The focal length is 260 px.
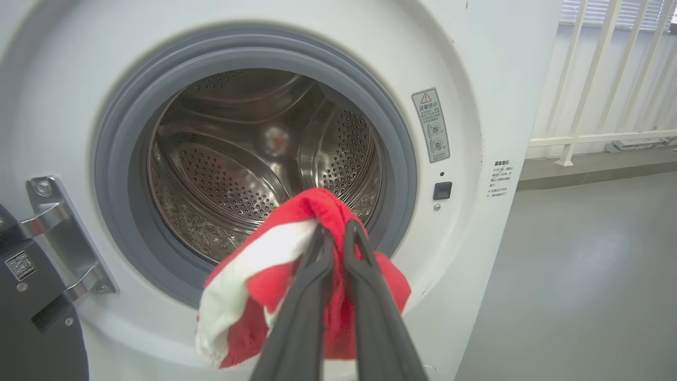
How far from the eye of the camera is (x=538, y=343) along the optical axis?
1.865 feet

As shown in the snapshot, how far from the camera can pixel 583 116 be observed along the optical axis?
1.254m

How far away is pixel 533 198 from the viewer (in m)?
1.170

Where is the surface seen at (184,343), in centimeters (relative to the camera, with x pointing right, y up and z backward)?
(-19.5, -20.1, -31.6)

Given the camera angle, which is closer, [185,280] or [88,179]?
[88,179]

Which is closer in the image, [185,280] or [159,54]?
[159,54]

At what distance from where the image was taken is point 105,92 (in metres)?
0.194

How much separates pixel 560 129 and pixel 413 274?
148.9cm

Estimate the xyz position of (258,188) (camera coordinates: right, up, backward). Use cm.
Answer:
(-19.4, -1.0, -62.5)

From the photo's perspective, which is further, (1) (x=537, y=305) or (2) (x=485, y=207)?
(1) (x=537, y=305)

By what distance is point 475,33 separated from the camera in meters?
0.221

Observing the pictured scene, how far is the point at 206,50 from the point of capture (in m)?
0.198

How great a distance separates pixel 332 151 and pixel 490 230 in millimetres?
369

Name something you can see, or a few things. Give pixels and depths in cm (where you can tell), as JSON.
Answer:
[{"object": "door hinge bracket", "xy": [58, 232], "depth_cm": 21.8}, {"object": "clothes", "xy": [317, 209]}]

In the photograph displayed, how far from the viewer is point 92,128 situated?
0.202 m

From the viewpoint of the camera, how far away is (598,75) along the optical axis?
1.157 m

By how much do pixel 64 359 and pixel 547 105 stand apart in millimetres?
1723

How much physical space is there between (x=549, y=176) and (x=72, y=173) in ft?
5.399
